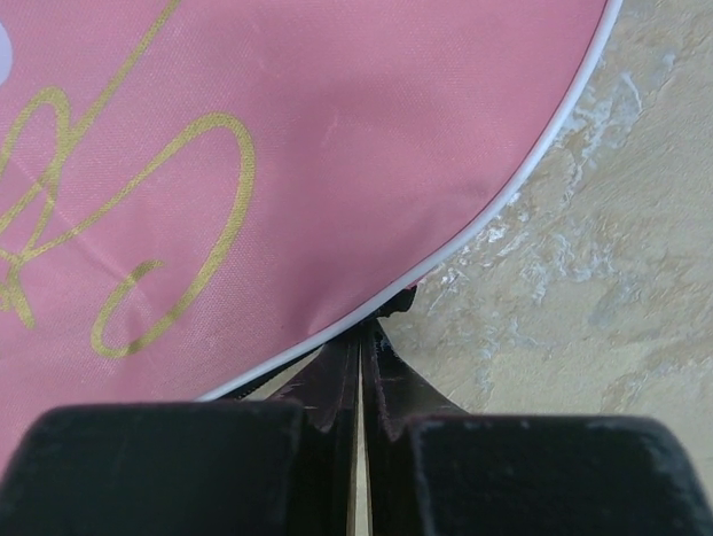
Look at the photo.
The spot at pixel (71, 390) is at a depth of 15.4 centimeters.
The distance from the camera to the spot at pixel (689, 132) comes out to 14.0 centimeters.
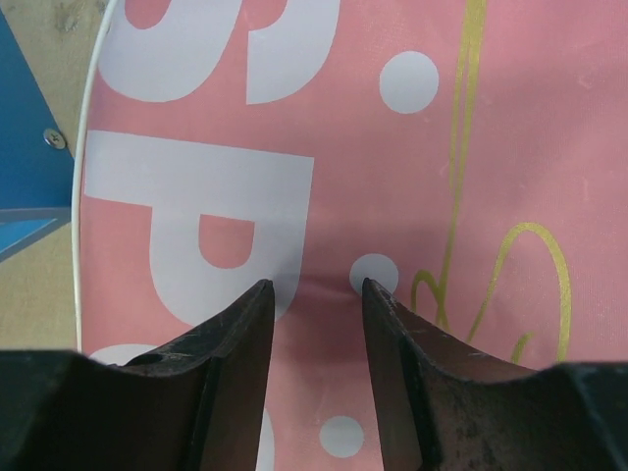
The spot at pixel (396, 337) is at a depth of 8.8 centimeters.
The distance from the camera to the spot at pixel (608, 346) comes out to 13.9 centimeters.
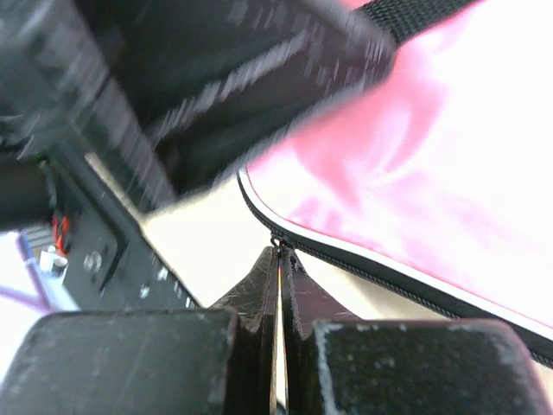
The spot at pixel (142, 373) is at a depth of 3.0 centimeters.
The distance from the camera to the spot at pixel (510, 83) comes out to 10.2 centimeters.
